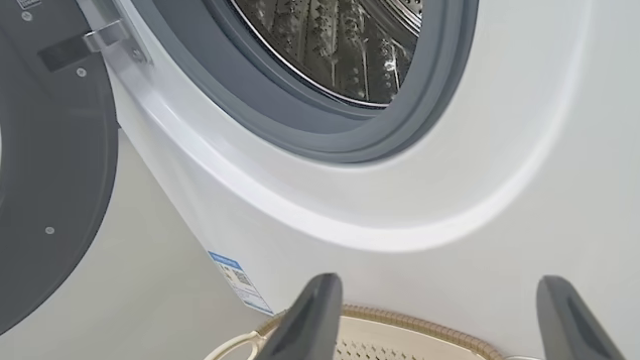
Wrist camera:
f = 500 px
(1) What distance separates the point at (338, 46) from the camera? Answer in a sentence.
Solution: From the lens, the point at (338, 46) is about 65 cm away.
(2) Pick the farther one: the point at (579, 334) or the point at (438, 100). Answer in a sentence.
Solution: Seen from the camera, of the point at (579, 334) and the point at (438, 100) the further one is the point at (438, 100).
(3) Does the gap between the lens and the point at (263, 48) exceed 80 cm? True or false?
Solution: false
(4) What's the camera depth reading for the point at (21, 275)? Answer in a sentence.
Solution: The camera sees the point at (21, 275) at a depth of 51 cm.
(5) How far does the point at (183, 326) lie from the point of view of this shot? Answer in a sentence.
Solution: The range from the camera to the point at (183, 326) is 81 cm.
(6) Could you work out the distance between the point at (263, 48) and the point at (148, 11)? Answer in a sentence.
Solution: In the real scene, the point at (263, 48) and the point at (148, 11) are separated by 10 cm, point to point.
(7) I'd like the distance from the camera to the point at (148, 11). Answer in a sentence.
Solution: From the viewpoint of this photo, the point at (148, 11) is 47 cm away.
